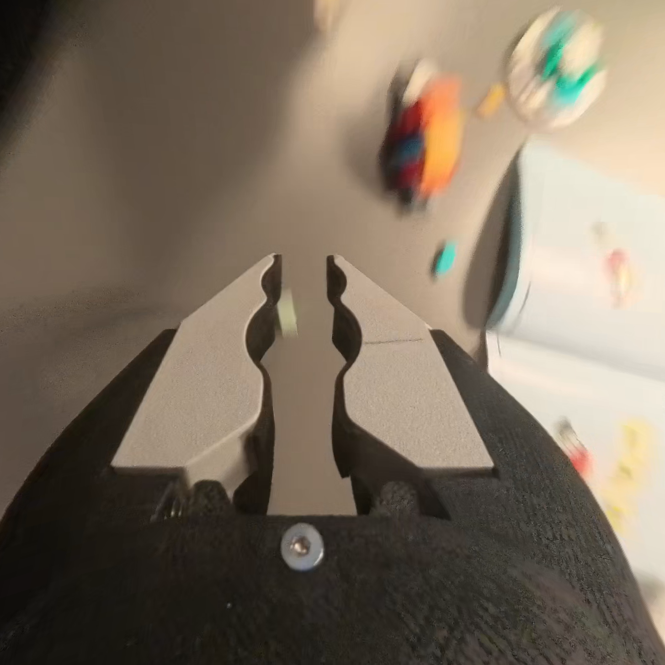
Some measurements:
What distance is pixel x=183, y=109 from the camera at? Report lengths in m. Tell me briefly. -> Along the camera's viewing axis, pixel x=183, y=109 is 0.174 metres out.
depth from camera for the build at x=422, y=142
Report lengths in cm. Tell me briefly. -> The estimated depth of the build at x=422, y=142 from the camera is 18.8 centimetres.
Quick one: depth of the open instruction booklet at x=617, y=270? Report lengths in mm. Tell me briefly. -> The camera is separated from the open instruction booklet at x=617, y=270 by 242 millimetres.
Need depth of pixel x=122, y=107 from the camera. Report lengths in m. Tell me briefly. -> The depth of pixel x=122, y=107 is 0.166 metres.
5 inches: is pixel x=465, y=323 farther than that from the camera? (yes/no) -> Yes
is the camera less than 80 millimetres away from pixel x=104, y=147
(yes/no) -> No
